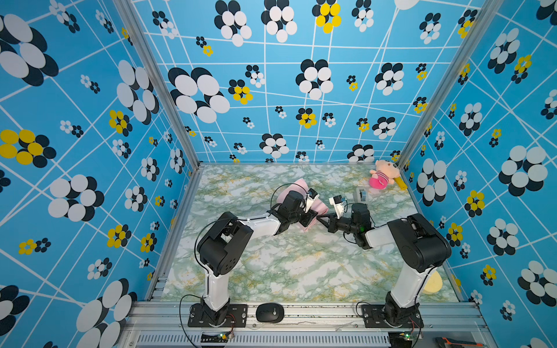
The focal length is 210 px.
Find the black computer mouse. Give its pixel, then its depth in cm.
(272, 312), 73.9 cm
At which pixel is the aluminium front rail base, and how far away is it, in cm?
(269, 325), 73.8 cm
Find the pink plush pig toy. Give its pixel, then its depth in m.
(385, 172), 1.095 m
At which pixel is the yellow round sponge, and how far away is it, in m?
(434, 283), 0.791 m
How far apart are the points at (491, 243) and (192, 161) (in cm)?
136.4
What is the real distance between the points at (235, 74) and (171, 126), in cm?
40.7
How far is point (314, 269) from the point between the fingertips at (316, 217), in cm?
21.5
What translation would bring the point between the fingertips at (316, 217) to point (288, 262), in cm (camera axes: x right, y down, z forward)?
-12.5, 17.6, -6.2
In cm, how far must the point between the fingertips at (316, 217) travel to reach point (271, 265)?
27.9
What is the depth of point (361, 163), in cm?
126.0
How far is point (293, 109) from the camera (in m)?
1.020
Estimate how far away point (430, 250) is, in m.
0.501
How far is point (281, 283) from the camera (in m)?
0.826
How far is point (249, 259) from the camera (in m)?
0.886
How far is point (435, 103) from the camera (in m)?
0.943
